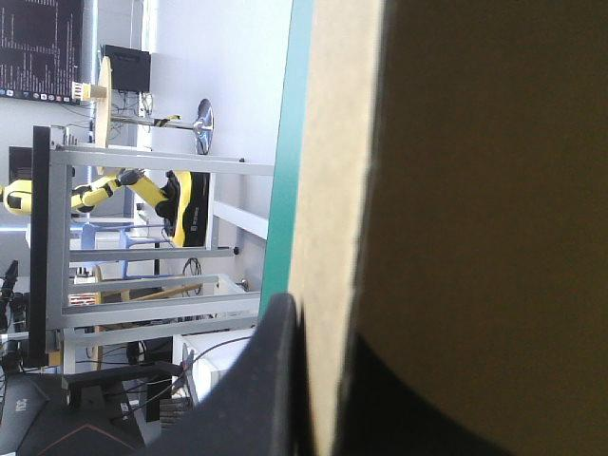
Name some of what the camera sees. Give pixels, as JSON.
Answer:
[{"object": "board", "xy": [456, 190]}]

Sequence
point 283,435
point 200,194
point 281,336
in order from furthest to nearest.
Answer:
point 200,194 > point 281,336 > point 283,435

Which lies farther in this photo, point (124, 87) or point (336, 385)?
point (124, 87)

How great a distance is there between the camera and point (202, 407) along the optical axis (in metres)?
0.071

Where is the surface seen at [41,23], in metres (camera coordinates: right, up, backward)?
(-2.181, 1.531, -4.000)

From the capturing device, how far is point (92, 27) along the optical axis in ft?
13.849

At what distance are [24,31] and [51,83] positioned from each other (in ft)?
1.452

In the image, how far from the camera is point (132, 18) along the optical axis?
439.6 cm

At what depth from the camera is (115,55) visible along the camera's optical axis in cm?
427.9

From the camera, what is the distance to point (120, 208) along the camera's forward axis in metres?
4.112

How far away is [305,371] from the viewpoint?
9.3 cm

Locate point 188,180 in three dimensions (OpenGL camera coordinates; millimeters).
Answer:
(-686, 151, -2887)

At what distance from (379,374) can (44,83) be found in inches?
184.19

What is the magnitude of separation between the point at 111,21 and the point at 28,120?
114.8cm

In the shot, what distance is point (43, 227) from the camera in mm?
1233

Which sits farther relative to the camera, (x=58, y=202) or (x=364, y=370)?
(x=58, y=202)

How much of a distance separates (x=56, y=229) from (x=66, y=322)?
27.5cm

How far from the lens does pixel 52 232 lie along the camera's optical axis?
4.373ft
